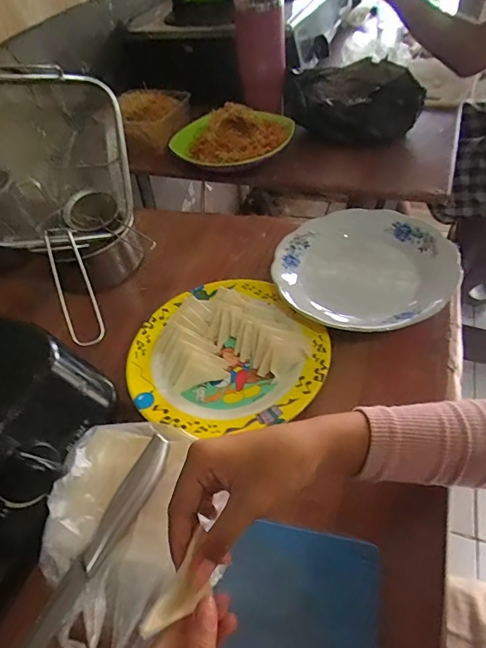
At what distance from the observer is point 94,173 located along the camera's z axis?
3.039 ft

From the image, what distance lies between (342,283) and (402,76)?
47.2 cm

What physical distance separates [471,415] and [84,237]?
19.12 inches

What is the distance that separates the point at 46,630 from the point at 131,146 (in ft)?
2.621

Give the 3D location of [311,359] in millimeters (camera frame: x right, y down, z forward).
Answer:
(71, 37, 459)

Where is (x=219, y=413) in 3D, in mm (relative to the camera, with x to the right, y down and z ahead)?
(-24, 90, 447)

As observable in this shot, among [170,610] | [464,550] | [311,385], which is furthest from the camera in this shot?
[464,550]

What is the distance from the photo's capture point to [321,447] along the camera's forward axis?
0.284 metres

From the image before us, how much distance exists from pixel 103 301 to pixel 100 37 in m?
0.753

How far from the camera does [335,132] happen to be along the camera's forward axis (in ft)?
3.081

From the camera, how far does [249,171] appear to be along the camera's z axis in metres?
0.785

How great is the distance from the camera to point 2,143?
0.869 meters

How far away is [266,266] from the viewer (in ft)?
2.079

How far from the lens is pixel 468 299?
160.8 cm

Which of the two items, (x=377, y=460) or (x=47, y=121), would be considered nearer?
(x=377, y=460)

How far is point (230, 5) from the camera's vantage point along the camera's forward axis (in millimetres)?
772

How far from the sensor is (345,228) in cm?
57.5

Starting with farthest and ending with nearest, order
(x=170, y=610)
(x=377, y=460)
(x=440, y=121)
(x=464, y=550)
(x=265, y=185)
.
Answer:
(x=464, y=550)
(x=440, y=121)
(x=265, y=185)
(x=377, y=460)
(x=170, y=610)

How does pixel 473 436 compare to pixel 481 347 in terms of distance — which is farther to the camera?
pixel 481 347

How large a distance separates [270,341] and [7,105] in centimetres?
72.8

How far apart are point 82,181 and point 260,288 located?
0.592 meters

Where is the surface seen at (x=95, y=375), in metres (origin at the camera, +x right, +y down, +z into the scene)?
(-0.150, 0.052, 0.448)
